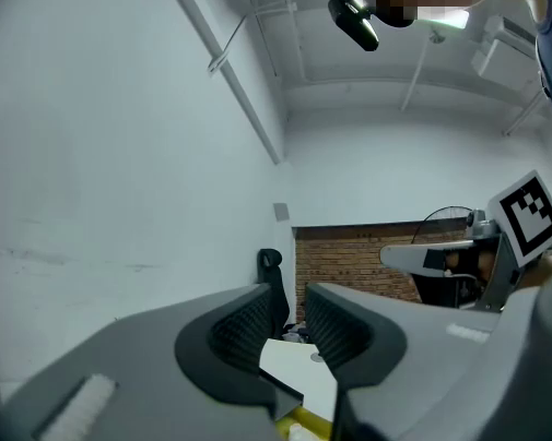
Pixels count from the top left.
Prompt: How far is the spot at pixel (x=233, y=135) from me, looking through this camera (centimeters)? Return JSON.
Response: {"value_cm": 94.8}

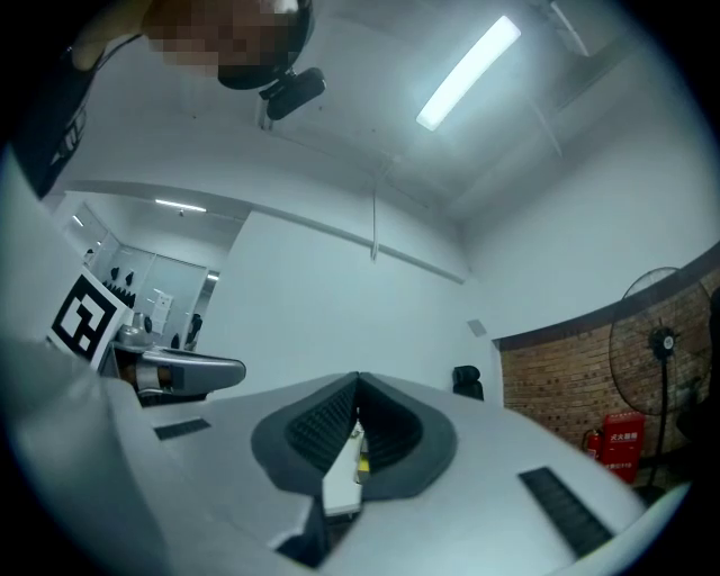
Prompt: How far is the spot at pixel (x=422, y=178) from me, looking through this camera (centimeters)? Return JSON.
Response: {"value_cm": 190.1}

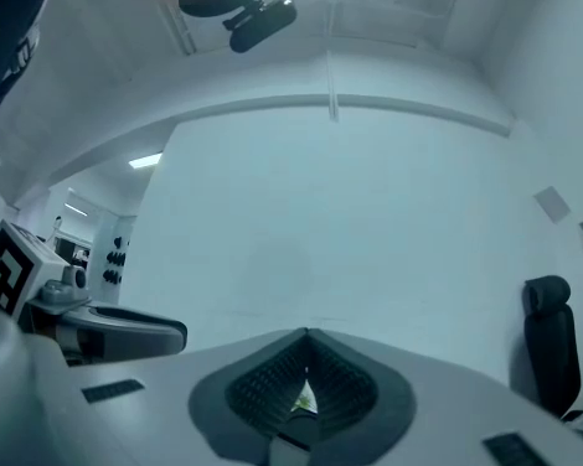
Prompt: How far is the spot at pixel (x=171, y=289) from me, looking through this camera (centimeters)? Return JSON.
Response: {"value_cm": 71.0}

